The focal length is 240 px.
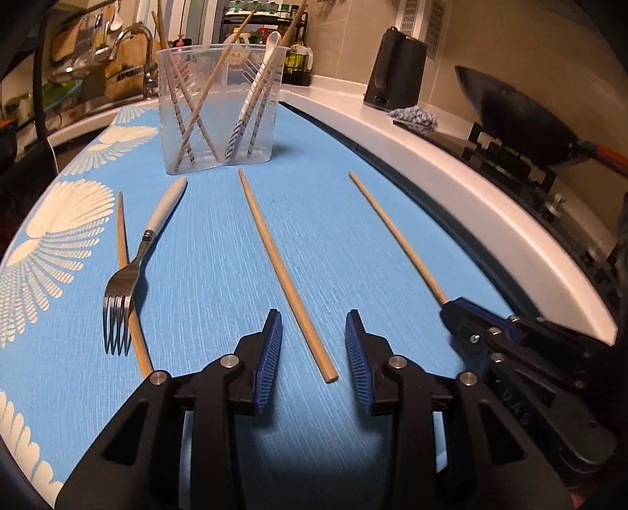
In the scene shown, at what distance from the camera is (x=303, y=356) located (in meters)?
0.118

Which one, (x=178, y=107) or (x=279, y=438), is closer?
(x=279, y=438)

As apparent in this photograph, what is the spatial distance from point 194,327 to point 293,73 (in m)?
1.124

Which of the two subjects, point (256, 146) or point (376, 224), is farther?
point (256, 146)

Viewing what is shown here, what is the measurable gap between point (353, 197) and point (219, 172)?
0.158 metres

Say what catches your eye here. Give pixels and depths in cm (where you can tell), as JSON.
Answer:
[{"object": "fork", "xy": [125, 286], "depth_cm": 11.4}, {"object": "white spoon", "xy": [271, 43]}, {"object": "blue woven-look mat", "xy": [219, 243], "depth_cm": 16.9}, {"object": "clear plastic holder", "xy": [218, 110]}]

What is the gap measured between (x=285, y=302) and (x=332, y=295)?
0.100ft

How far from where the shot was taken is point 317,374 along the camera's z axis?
4.39 inches

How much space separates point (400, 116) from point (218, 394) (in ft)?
1.926

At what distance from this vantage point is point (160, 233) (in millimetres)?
169

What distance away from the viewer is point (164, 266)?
0.145 meters

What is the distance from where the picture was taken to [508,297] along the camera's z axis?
169 millimetres

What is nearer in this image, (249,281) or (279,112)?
(249,281)

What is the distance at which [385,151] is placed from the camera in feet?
0.996

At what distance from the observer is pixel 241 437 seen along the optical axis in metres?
0.081

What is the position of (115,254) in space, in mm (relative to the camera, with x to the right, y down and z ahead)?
(-159, -1, 145)

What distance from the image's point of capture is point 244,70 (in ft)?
0.667

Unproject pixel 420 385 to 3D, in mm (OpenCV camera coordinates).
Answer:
(34, 42, 64)
